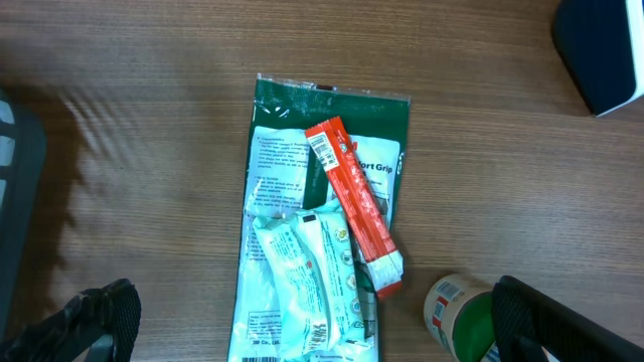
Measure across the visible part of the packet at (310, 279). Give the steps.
Physical size: about 6.1 cm
Opposite edges: (276, 287), (353, 271)
Apparent size = sqrt((353 - 276)^2 + (287 - 271)^2) = 79 px
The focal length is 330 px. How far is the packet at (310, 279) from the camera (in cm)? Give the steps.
Depth = focal length * physical size / apparent size = 330 * 6.1 / 79 = 25.5 cm
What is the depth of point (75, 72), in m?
0.286
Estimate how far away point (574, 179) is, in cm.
31.7
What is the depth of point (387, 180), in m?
0.287
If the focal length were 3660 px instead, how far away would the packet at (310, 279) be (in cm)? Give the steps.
Depth = focal length * physical size / apparent size = 3660 * 6.1 / 79 = 282.6 cm
